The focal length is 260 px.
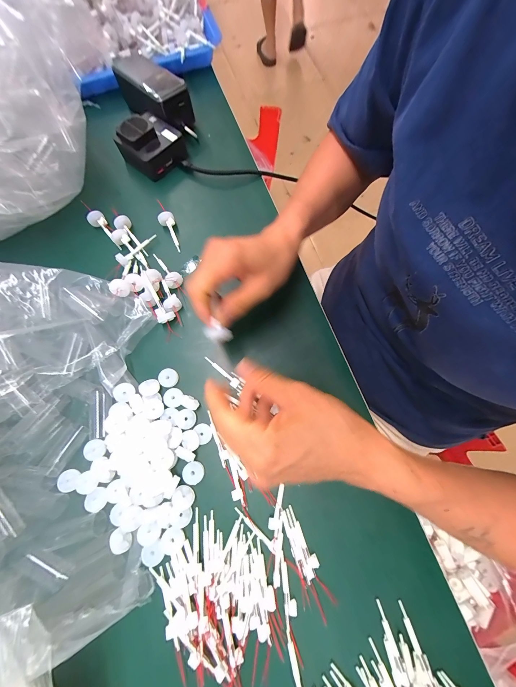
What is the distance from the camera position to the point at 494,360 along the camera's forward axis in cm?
18.3

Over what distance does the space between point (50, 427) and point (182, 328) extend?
17.2cm

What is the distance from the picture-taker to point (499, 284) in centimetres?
17.1

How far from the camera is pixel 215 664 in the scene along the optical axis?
8.44 inches

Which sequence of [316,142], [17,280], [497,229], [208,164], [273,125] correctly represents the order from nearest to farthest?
[497,229]
[17,280]
[208,164]
[273,125]
[316,142]

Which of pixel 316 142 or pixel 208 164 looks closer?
pixel 208 164

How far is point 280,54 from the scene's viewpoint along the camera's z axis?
5.572ft

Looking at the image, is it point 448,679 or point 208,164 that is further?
point 208,164

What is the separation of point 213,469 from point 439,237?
0.921ft

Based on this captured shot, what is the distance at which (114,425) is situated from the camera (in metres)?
0.26

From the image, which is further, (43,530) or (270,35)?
(270,35)

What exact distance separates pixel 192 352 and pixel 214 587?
0.22m

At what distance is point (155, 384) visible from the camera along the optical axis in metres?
0.29

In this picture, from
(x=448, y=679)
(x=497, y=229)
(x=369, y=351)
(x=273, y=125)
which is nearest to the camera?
(x=497, y=229)

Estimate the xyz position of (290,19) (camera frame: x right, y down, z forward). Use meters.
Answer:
(0.200, -2.004, 1.586)

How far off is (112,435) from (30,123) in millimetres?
362

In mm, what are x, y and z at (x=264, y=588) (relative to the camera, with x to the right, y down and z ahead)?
(6, 216, 227)

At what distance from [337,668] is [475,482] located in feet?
0.65

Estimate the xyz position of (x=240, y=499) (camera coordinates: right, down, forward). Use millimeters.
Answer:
(-17, 153, 251)

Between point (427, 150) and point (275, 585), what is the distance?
36.5 centimetres

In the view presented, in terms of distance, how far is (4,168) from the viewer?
0.940 ft

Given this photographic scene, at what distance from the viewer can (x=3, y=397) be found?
238 millimetres

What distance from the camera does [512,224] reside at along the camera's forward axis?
163 mm
